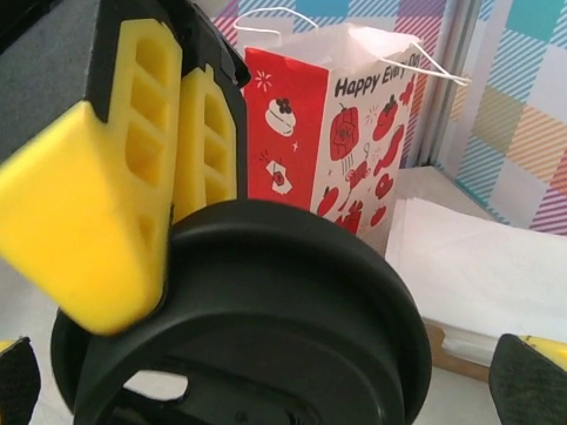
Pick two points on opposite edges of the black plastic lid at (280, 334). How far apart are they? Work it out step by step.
True size ~ 8.1 cm
Opposite edges: (52, 334), (426, 334)
Apparent size = 426 - 52 = 374 px
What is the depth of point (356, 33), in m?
0.58
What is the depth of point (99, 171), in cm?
7.8
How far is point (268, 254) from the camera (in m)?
0.09
